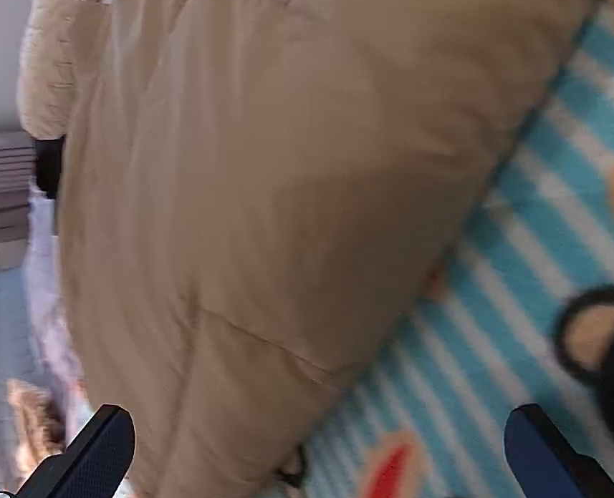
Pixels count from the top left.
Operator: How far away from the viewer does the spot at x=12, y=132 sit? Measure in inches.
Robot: It's 64.9 inches away.
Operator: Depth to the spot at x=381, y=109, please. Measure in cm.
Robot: That's 9.9 centimeters.
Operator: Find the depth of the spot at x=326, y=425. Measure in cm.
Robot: The camera is 17.9 centimeters from the spot at x=326, y=425.
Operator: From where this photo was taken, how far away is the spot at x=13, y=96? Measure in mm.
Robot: Around 1581 millimeters.
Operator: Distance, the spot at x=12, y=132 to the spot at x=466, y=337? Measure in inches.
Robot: They're about 84.8 inches apart.
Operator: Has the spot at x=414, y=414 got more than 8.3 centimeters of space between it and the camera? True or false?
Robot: True
